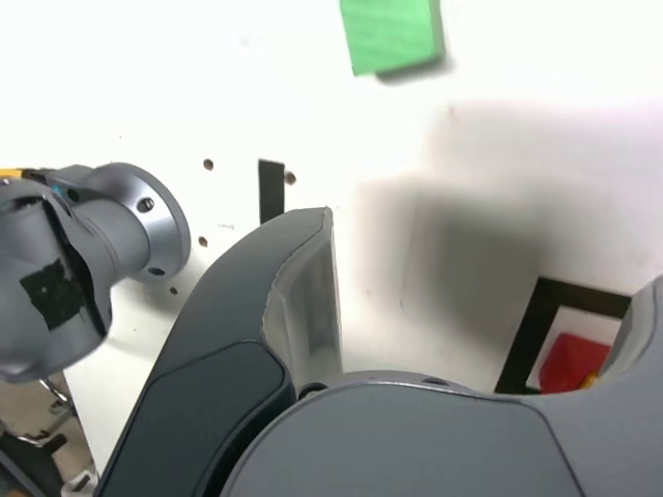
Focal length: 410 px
> Quick sanity check: the spot at (485,110) more than 10 in out from the camera? Answer yes or no.
no
> How far is the spot at (130,179) from me, looking through this camera?
12.0 in
> Depth estimate for the spot at (176,349), please.
3.0 in
> Find the depth of the spot at (474,159).
9.0 in
> From the camera, how far is the spot at (175,61)?
10.4 in
